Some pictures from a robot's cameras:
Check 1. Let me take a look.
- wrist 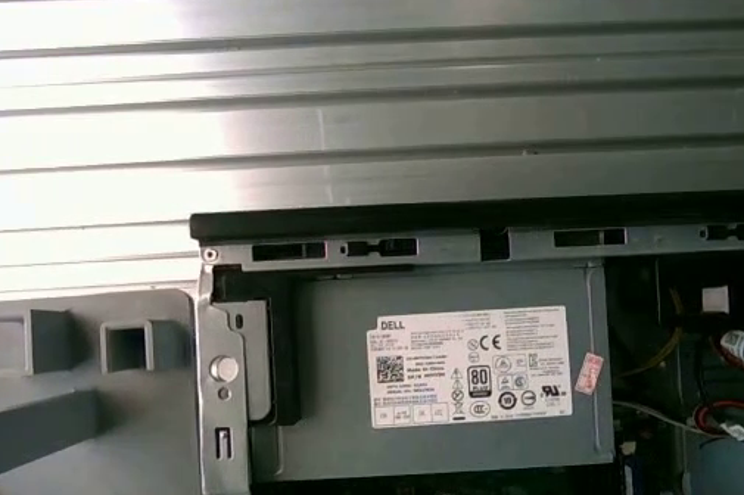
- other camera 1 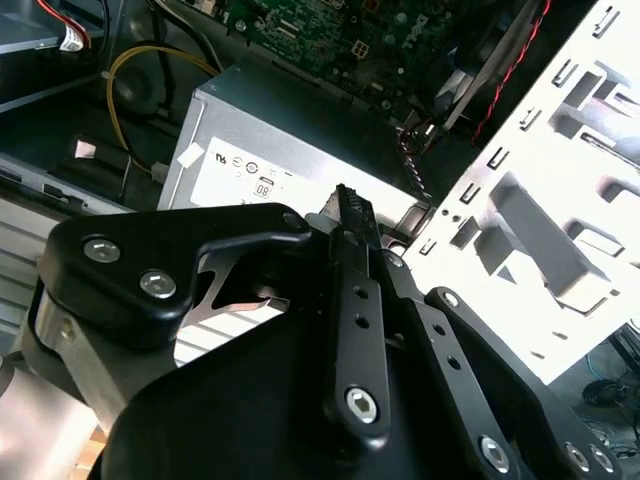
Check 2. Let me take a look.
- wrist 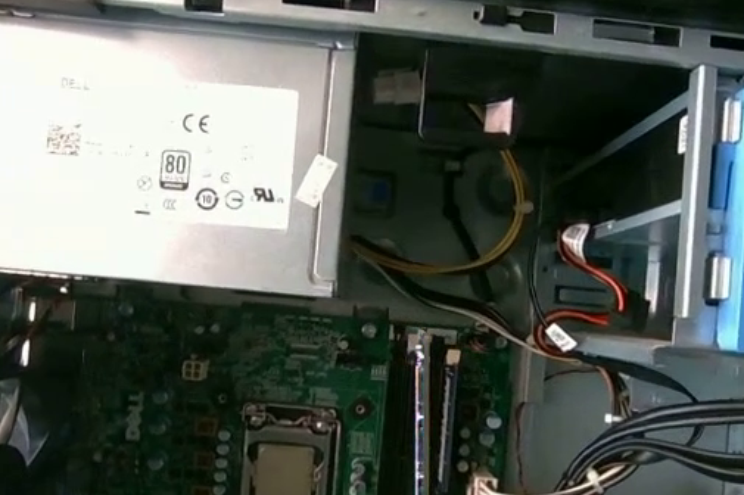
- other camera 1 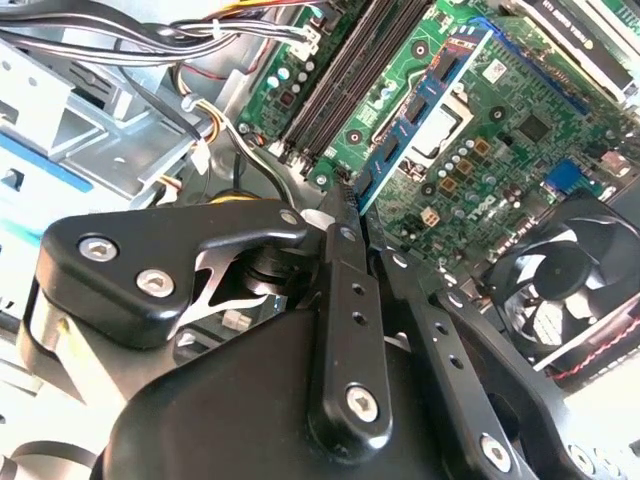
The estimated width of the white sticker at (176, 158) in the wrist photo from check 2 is 4 centimetres.
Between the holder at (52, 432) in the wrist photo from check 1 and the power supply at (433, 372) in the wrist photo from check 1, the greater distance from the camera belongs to the holder.
